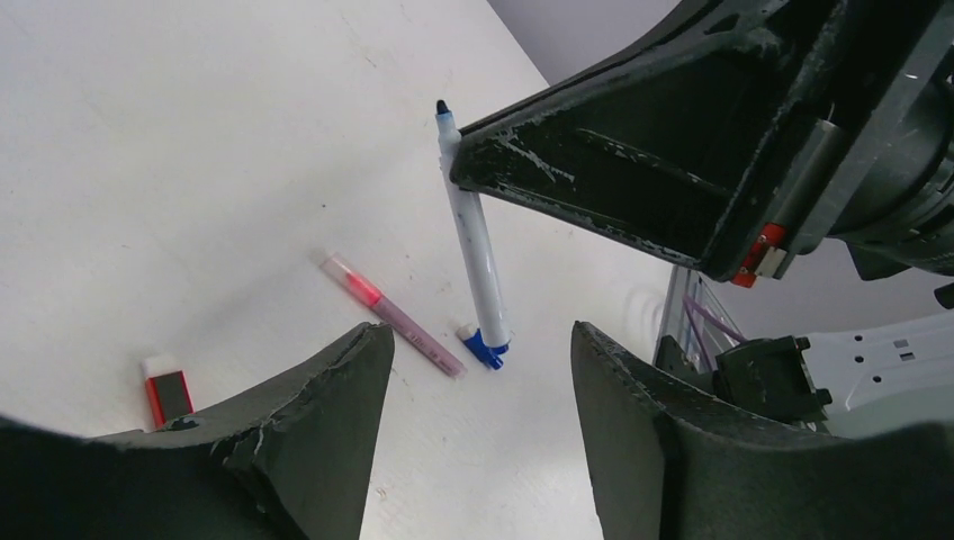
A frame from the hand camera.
Is nudging the pink pen at x=335, y=267 to the right in the camera frame the way to close the gap between it and the gripper? Yes.
If the camera focused exactly on the pink pen at x=335, y=267, would the white pen at x=465, y=199 be blurred because it lies in front of the focus or behind the focus? In front of the focus.
First claim: the white pen at x=465, y=199 is nearer the camera than the pink pen at x=335, y=267. Second claim: the pink pen at x=335, y=267 is nearer the camera than the white pen at x=465, y=199. Which is false, the first claim or the second claim? The second claim.
